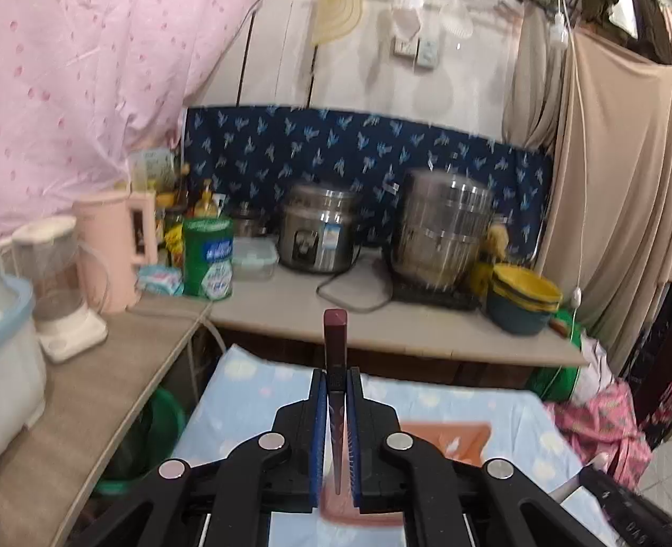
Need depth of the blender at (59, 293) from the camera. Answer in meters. 0.460m
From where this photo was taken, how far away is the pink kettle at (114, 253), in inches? 21.5in
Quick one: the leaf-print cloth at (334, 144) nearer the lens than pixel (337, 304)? nope
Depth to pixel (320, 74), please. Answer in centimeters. 110.9cm
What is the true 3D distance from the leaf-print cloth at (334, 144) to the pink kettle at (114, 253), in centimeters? 82.7cm
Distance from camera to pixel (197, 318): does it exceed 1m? nope
